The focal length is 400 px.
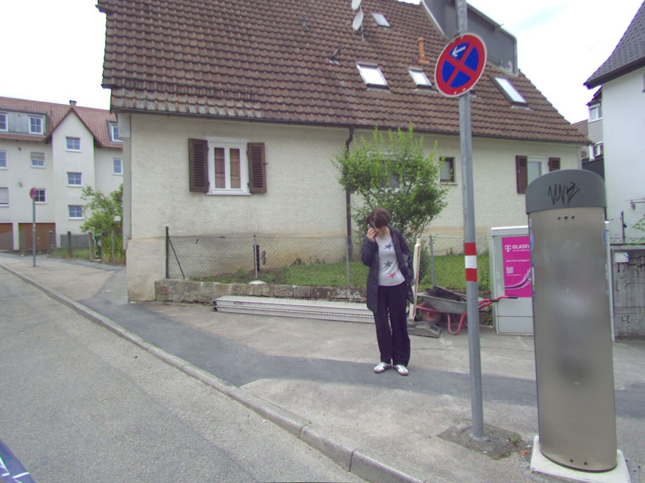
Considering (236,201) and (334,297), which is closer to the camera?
(334,297)

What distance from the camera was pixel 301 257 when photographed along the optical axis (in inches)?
369

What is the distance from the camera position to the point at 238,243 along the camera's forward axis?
866 cm

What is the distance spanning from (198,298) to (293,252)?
2.50 meters

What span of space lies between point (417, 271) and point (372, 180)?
371cm

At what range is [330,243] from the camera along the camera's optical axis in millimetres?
9681

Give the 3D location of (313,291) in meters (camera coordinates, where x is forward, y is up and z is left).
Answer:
(7.01, -0.84, 0.16)

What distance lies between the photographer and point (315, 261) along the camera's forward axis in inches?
367

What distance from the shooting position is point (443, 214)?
736 cm

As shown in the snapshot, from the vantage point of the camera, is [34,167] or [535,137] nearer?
[535,137]

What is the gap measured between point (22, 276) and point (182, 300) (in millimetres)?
8072

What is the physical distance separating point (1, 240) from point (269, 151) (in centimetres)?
3059

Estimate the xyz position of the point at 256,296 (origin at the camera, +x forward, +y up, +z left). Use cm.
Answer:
(730, -98, 121)

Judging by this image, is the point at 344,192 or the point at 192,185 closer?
the point at 192,185

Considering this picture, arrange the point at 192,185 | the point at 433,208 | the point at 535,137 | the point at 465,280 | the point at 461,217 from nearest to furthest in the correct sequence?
the point at 465,280 < the point at 433,208 < the point at 192,185 < the point at 461,217 < the point at 535,137

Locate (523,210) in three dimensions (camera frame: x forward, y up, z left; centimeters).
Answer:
(1228, 90, -599)

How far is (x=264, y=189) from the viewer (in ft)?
29.7

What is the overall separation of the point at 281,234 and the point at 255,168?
1583mm

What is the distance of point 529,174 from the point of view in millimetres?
12355

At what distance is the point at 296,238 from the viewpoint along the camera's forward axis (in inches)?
367

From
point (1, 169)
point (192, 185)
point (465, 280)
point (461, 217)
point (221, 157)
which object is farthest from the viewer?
point (1, 169)

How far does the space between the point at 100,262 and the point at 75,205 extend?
62.7 ft

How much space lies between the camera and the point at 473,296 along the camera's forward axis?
19.8 ft
